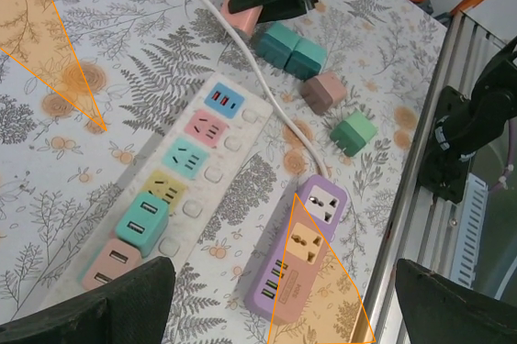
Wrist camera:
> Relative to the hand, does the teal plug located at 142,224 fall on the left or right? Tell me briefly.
The teal plug located at 142,224? left.
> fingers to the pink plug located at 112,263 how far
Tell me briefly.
I estimate 157 mm.
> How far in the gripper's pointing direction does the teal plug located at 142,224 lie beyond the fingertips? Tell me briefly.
I'd say 86 mm.
